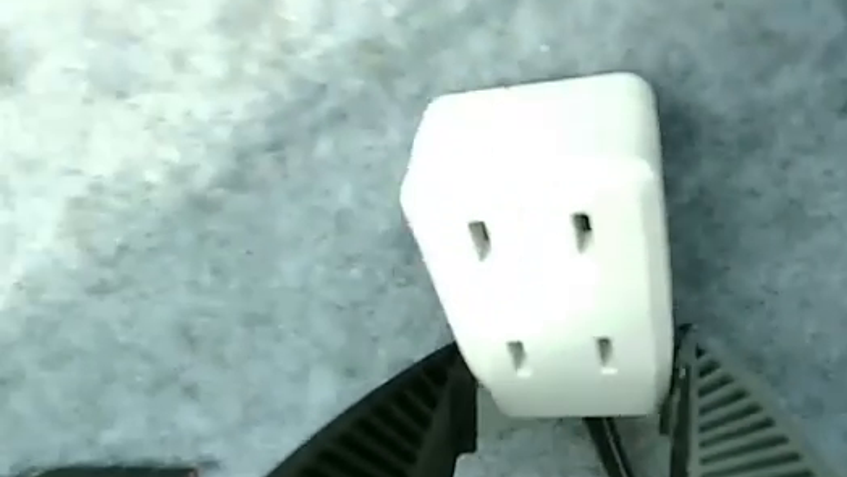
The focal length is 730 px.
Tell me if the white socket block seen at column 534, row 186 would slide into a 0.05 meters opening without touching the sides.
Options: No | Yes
Yes
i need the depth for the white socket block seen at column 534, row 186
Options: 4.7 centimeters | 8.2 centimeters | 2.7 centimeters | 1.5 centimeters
8.2 centimeters
